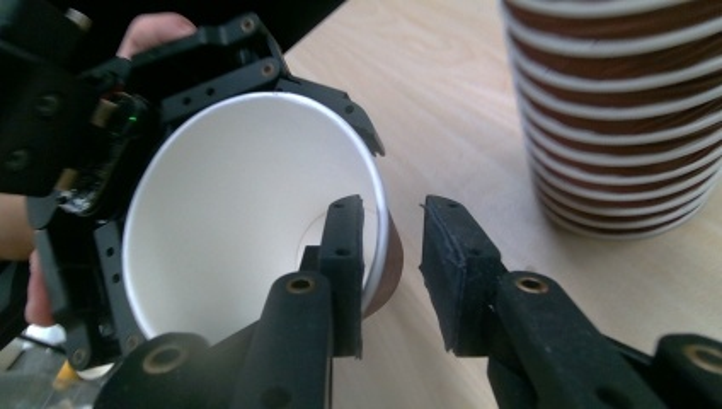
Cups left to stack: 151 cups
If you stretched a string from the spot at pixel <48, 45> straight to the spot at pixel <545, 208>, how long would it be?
24.1 cm
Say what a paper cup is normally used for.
It is normally used for holding drinks.
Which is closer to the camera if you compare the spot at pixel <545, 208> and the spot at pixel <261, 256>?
The spot at pixel <261, 256>
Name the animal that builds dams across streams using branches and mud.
The beaver
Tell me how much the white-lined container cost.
I can't tell its price from the photo.
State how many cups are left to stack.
151 cups
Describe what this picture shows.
Black gripper fingers reach around the rim of a white-lined paper cup held by another black mechanical gripper, with a stack of brown and white cups standing on a light wooden surface.
